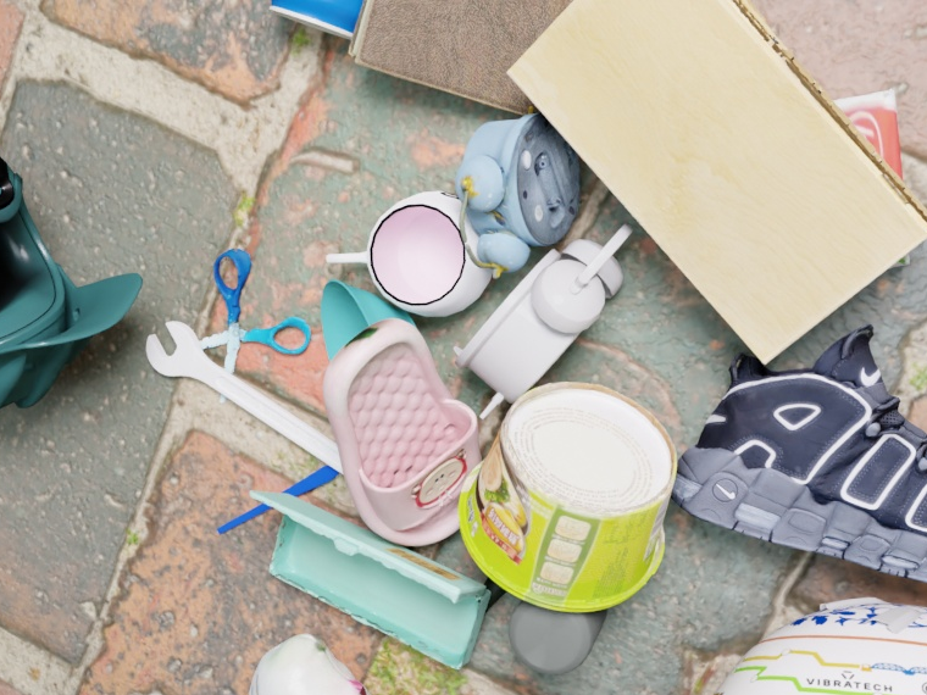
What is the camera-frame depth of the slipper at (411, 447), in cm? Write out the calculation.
Opposite edges: (358, 333), (450, 536)
Actual size across the view ≈ 15.6 cm
Size in the image = √((450 − 358)² + (536 − 333)²) = 223 px
Focal length ≈ 1120 px
Depth = focal length × actual size ÷ size in the image = 1120 × 15.6 ÷ 223 = 78.3 cm
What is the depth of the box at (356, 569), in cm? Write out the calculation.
Opposite edges: (251, 494), (488, 607)
Actual size across the view ≈ 20.1 cm
Size in the image = √((488 − 251)² + (607 − 494)²) = 263 px
Depth = focal length × actual size ÷ size in the image = 1120 × 20.1 ÷ 263 = 85.6 cm
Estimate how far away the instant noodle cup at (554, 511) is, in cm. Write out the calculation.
Opposite edges: (567, 382), (567, 613)
Actual size across the view ≈ 15.7 cm
Size in the image = 613 − 382 = 231 px
Depth = focal length × actual size ÷ size in the image = 1120 × 15.7 ÷ 231 = 76.1 cm
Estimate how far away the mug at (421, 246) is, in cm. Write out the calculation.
Opposite edges: (326, 258), (495, 276)
Actual size across the view ≈ 12.4 cm
Size in the image = √((495 − 326)² + (276 − 258)²) = 170 px
Depth = focal length × actual size ÷ size in the image = 1120 × 12.4 ÷ 170 = 81.7 cm
